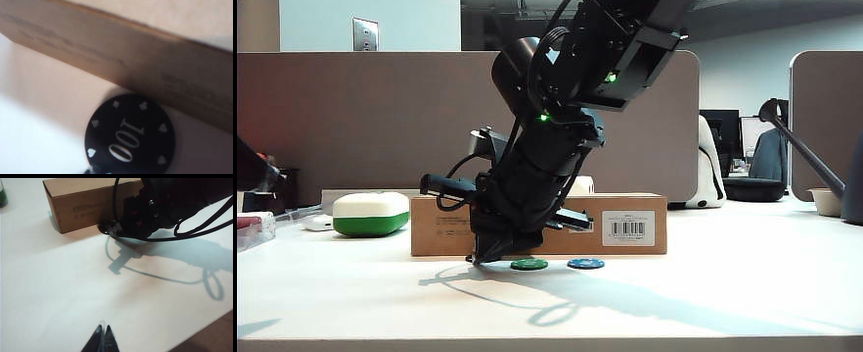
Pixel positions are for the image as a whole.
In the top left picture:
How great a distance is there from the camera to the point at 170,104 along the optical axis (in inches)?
3.87

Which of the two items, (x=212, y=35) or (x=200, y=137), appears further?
(x=200, y=137)

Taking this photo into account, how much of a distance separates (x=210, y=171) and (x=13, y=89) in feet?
0.318

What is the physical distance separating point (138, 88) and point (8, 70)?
74mm

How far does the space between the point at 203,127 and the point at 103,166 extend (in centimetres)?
4.3

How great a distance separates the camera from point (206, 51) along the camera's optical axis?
0.144 ft

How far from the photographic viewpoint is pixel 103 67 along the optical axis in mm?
93

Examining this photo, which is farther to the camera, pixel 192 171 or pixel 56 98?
pixel 56 98

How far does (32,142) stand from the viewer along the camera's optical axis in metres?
0.118

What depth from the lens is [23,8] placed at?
0.229 ft

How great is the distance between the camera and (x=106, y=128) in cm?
10.7

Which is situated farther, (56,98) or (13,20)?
(56,98)

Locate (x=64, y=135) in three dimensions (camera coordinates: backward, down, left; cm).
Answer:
(-11.5, 2.2, 2.3)

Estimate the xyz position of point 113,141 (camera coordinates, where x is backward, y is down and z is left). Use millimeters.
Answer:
(-105, 22, 1)

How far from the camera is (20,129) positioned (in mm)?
121

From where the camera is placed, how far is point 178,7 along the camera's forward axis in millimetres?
44

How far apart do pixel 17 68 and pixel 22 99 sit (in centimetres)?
1.8

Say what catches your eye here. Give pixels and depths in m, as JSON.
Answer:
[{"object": "chip", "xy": [130, 141], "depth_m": 0.103}]
